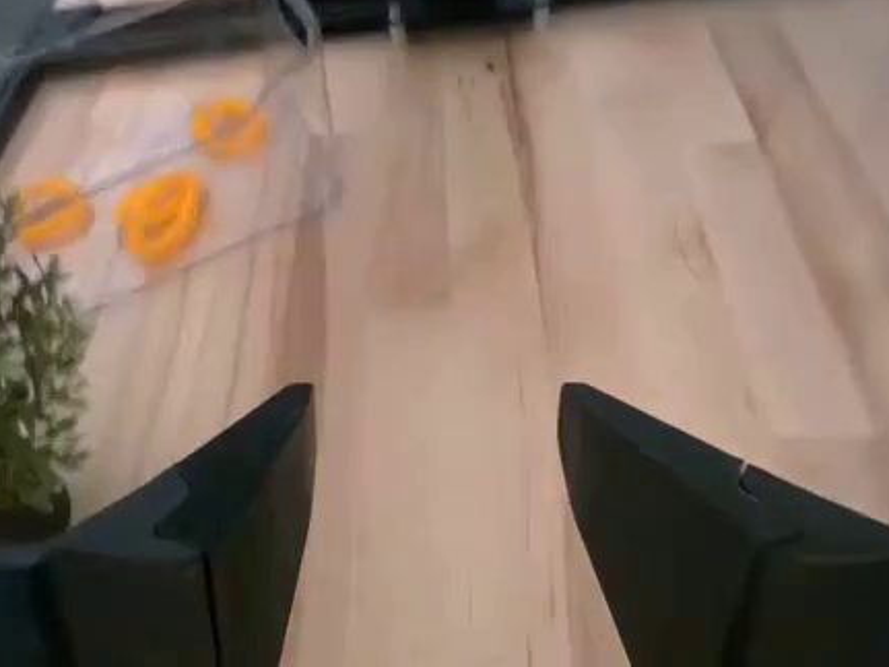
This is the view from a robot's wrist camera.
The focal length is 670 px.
Measure the gap from the fingertips to the orange coil @ 232,126. Tell me briefly.
16.2 inches.
fingertips to the orange-yellow spring keychain @ 161,205, forward component along the approach axis only? Tell me briefly.
13.1 inches from the fingertips.
State the lateral offset of the orange-yellow spring keychain @ 161,205 with respect to the gripper tips. Tell me briefly.
6.1 inches to the left, roughly.
